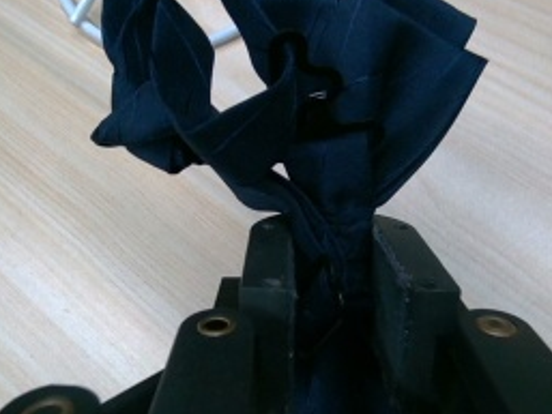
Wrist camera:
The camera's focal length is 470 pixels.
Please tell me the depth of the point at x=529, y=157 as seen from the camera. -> 0.183 metres
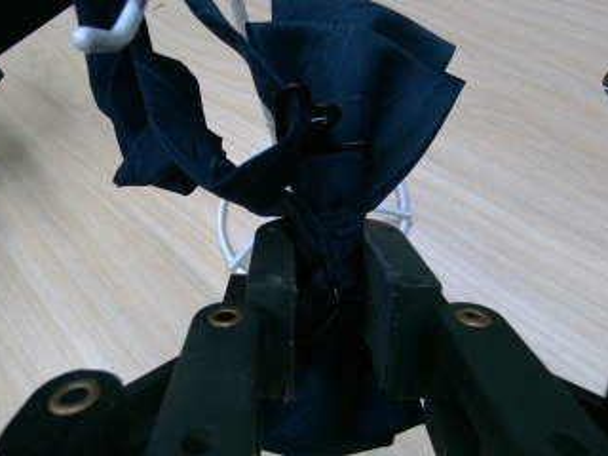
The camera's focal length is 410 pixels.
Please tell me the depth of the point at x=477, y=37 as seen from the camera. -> 0.352 metres
